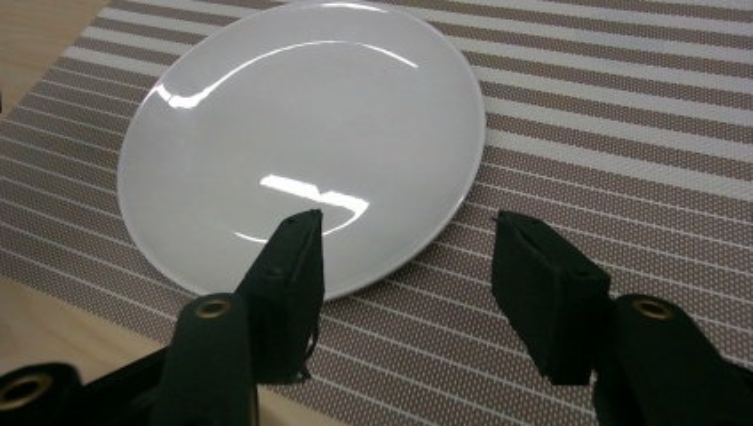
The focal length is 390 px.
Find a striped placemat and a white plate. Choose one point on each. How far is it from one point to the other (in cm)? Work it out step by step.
Striped placemat: pixel (615, 78), depth ≈ 21.9 cm
White plate: pixel (315, 112), depth ≈ 23.0 cm
Difference in the image plane ≈ 17.4 cm
Depth difference = 23.0 − 21.9 = 1.1 cm
Straight-line distance = √(difference in the image plane² + depth difference²) = √(17.4² + 1.1²) = 17.4 cm
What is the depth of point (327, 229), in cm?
19.5
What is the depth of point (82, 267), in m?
0.207
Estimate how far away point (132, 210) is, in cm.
19.8
